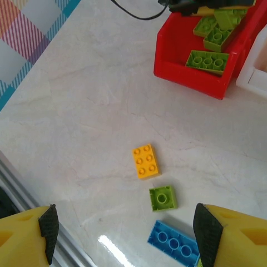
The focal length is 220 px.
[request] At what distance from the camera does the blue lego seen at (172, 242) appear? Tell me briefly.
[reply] Estimated at 28.0 cm.
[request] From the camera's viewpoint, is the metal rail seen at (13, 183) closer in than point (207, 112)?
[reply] Nope
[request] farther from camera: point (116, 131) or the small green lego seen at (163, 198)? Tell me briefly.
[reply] Point (116, 131) is the more distant one.
